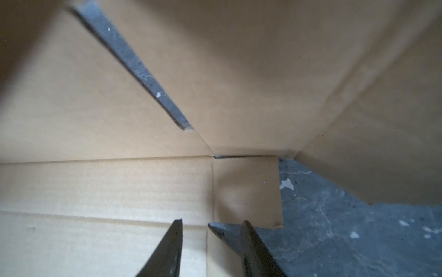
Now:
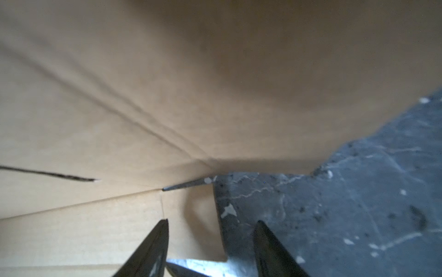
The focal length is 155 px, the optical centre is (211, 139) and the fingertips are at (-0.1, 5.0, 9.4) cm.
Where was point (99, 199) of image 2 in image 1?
[141, 157]
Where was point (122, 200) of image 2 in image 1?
[168, 161]
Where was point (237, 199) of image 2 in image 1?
[295, 175]
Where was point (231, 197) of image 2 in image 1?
[289, 172]
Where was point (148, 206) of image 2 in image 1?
[198, 171]
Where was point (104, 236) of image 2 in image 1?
[143, 194]
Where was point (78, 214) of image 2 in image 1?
[114, 168]
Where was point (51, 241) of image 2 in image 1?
[79, 191]
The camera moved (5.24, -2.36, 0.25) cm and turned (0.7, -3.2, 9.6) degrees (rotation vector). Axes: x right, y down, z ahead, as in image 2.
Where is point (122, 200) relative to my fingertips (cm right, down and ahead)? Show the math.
In image 1: (168, 161)
Lens distortion: small
With the camera's turn undone = (168, 161) rotated by (-0.7, 3.2, -9.6) degrees = (181, 169)
Shift in x = 181 - 122 = 59 px
Pixels from centre = 181 - 211 = -30 px
Depth = (focal length × move right - pixels from centre × move ahead) / shift = (155 × 5.24 - (-30) × 0.25) / 59 = (812.2 - (-7.5)) / 59 = 819.7 / 59 = 13.9 cm
Right of the camera ≈ -7.9 cm
Down from the camera ≈ 5.1 cm
Offset = (right, down, depth) - fingertips = (-7.9, 5.1, 13.9) - (-0.1, 5.0, 9.4) = (-7.8, 0.1, 4.5) cm
Between the fingers? no
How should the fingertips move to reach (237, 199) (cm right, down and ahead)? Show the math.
In image 1: (295, 175)
Lens distortion: small
With the camera's turn undone = (295, 175) rotated by (-0.7, 3.2, -9.6) degrees = (312, 162)
Shift in x = 312 - 237 = 75 px
Pixels from centre = 312 - 211 = 101 px
Depth = (focal length × move right - pixels from centre × move ahead) / shift = (155 × 5.24 - 101 × 0.25) / 75 = (812.2 - 25.25) / 75 = 786.95 / 75 = 10.5 cm
Right of the camera ≈ 1.8 cm
Down from the camera ≈ 3.8 cm
Offset = (right, down, depth) - fingertips = (1.8, 3.8, 10.5) - (-0.1, 5.0, 9.4) = (1.9, -1.2, 1.1) cm
Between the fingers? maybe
